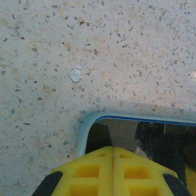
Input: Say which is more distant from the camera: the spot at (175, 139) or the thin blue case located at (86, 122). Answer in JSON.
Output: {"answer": "spot at (175, 139)"}
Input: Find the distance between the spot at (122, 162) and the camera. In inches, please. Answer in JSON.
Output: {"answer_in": 2.8}
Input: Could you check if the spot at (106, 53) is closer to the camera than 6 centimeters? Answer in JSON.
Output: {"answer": false}
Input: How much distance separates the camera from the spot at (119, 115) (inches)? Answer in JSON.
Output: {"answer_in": 4.0}
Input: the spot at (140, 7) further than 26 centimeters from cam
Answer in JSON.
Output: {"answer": false}
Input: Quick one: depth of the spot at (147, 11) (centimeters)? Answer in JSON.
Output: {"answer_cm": 11.4}
